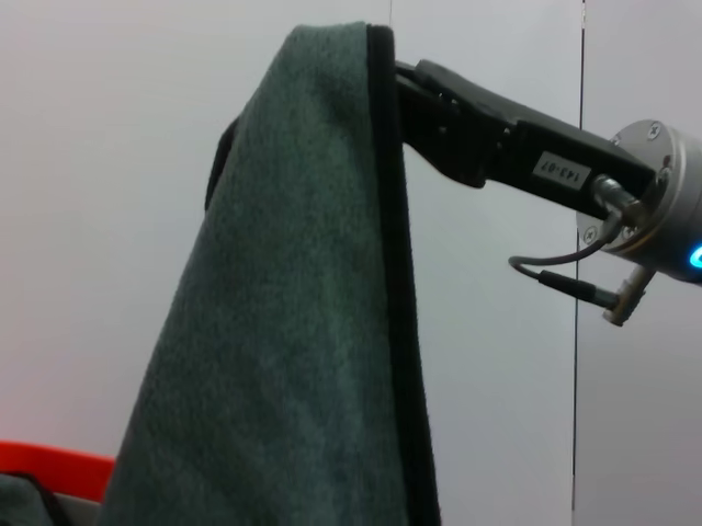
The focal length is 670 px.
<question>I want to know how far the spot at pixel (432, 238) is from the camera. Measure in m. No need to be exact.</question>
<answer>0.72 meters.</answer>
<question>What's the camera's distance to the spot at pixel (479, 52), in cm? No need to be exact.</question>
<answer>80 centimeters.</answer>
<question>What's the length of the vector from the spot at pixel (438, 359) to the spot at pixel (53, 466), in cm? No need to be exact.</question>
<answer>41 centimeters.</answer>
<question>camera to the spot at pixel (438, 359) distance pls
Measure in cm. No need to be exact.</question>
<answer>71 centimeters.</answer>
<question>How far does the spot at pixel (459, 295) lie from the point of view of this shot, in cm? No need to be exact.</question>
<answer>74 centimeters.</answer>
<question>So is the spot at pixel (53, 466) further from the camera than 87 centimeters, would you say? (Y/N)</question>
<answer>N.</answer>
